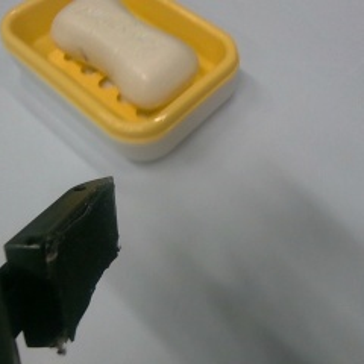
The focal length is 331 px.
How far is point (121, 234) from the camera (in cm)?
17.6
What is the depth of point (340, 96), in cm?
22.6
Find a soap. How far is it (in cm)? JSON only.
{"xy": [125, 49], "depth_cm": 18.0}
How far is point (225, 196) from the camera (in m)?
0.189
